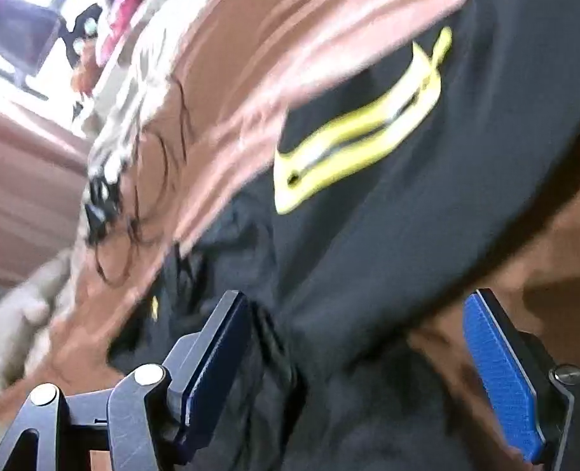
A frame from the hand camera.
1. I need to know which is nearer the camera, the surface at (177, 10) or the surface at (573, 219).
The surface at (573, 219).
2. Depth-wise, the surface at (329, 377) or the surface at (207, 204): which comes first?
The surface at (329, 377).
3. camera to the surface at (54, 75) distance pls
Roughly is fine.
~174 cm.
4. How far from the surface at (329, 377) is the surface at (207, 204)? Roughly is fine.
~33 cm.
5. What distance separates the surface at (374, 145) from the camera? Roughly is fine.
~26 cm.
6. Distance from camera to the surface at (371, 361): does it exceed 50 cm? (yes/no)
No.
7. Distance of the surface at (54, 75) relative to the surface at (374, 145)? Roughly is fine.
~217 cm.
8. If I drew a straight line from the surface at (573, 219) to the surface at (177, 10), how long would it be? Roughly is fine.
~103 cm.
